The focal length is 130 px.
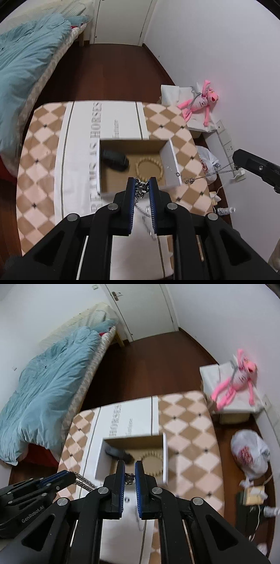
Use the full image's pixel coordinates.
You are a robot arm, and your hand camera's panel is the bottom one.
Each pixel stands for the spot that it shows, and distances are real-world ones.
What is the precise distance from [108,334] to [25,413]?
1381 millimetres

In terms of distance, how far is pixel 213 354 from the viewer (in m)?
1.055

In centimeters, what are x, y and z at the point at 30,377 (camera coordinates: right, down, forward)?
(-143.8, -65.0, 124.6)

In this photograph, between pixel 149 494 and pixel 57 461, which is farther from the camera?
pixel 57 461

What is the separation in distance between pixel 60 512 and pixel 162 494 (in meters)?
0.060

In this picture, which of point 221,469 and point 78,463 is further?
point 78,463

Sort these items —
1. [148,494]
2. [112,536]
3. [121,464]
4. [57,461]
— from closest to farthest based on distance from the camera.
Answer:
[148,494], [121,464], [112,536], [57,461]

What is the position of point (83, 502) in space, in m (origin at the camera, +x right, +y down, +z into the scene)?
(-0.031, 0.044, 0.060)

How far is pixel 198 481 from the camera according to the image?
289 mm

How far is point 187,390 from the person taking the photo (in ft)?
3.517

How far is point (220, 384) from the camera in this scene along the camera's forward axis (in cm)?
70.9

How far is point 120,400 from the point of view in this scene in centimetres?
123.9

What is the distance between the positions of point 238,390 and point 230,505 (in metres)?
0.684

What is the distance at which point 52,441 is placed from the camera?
0.487 meters

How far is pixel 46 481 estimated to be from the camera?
13.9 centimetres

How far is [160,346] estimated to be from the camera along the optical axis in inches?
65.64

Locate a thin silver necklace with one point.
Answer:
(129,478)

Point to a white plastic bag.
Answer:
(250, 455)

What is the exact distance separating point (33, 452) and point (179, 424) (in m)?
0.824
